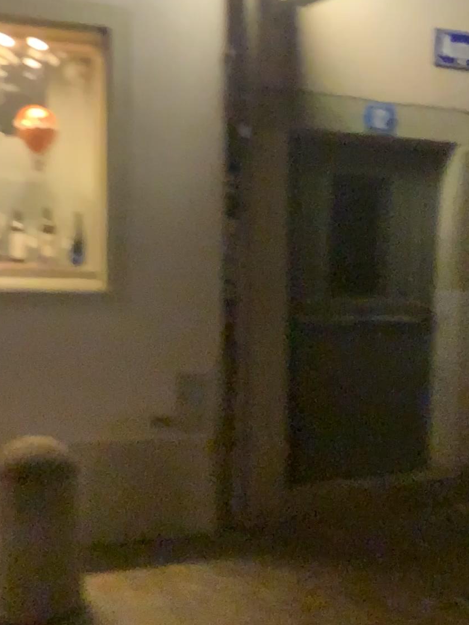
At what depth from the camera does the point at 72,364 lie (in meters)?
4.37

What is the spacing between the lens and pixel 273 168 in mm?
4756

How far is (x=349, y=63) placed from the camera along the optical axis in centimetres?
484

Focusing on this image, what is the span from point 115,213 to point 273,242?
0.90 m

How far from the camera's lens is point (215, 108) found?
456cm

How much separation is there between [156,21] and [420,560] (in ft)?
9.44

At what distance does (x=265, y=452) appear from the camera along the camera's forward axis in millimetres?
4866

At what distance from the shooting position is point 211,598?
147 inches

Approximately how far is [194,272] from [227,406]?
72 centimetres

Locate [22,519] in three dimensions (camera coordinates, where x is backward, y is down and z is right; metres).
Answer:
(-3.54, 0.80, -0.82)

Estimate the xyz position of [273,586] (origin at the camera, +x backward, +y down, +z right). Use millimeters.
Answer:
(-3879, 1164, 168)

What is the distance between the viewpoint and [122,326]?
4.43 meters

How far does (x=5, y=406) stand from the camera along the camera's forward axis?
4.28m

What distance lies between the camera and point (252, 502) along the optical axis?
4820mm

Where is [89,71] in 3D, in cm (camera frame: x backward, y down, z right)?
(-440, -118, -71)

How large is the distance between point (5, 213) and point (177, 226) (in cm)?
94
